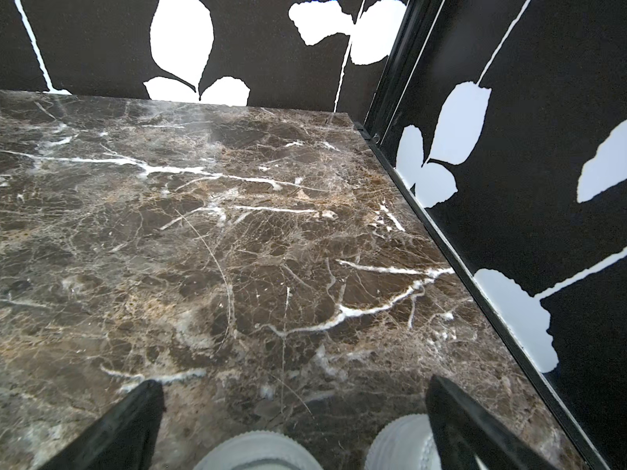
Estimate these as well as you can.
> Less than 80 mm from the camera: is that where the spot at pixel x=56, y=210 is?
no
> distance from camera to the spot at pixel x=212, y=314?
183 mm
> If you stretched a string from the spot at pixel x=564, y=181 straight to the spot at pixel x=56, y=210, how long would it be?
443 mm
> I'm checking: the spot at pixel x=207, y=272 further than 400 mm from the camera?
no
> What's the straight distance from the spot at pixel x=386, y=233 over to the spot at pixel x=207, y=272?
180 mm
> The spot at pixel x=386, y=233: less than 200 mm from camera?
no
